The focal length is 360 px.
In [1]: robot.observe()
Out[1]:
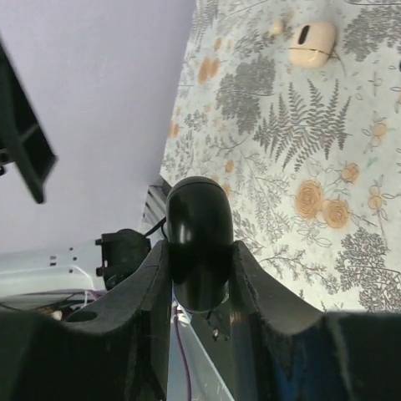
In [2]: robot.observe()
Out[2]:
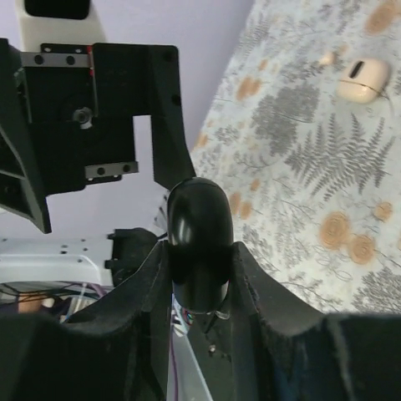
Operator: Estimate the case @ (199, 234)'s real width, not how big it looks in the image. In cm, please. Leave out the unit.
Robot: 2.2
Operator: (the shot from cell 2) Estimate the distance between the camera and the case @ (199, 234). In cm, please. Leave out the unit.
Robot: 12.2
